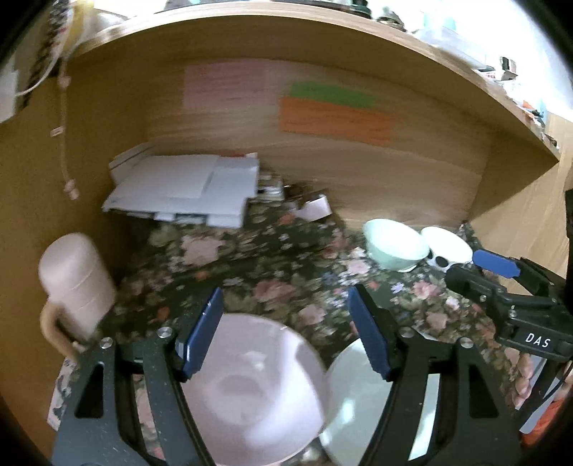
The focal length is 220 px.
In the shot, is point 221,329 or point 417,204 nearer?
point 221,329

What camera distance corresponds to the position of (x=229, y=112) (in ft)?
1.05

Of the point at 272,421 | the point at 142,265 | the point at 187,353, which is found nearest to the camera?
the point at 187,353

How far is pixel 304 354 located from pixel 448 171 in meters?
0.47

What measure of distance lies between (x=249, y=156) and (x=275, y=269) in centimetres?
19.6

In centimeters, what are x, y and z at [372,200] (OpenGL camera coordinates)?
(17.4, 6.0, -42.1)

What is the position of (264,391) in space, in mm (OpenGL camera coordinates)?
(-21, -158, -176)

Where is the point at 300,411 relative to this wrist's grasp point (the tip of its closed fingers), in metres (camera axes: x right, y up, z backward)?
(0.013, -0.127, -0.019)

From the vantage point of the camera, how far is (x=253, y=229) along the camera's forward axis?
0.29 meters

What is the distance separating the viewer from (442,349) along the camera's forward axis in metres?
0.06

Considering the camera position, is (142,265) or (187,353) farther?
(142,265)

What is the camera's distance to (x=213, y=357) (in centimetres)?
20.1

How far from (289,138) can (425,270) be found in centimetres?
36.0

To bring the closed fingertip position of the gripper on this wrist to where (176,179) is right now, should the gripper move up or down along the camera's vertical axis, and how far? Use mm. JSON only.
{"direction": "up", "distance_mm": 103}

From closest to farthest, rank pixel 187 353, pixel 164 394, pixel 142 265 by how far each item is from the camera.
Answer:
pixel 164 394 < pixel 187 353 < pixel 142 265

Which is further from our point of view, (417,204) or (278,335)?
(417,204)

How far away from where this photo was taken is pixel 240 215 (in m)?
0.24

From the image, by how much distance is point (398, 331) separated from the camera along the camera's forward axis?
7.1 cm

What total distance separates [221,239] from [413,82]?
41.9cm

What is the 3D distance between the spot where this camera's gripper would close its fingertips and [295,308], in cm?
17.3

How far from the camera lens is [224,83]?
0.959ft

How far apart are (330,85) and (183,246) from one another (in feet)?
1.09

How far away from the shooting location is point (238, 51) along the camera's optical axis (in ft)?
0.85

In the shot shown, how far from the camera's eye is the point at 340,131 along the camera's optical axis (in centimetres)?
34.6

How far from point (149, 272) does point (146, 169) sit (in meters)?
0.16

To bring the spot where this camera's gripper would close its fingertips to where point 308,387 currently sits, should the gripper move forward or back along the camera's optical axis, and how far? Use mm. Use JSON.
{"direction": "forward", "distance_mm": 28}

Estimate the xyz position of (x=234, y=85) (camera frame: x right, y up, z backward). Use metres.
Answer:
(-0.083, 0.235, -0.295)
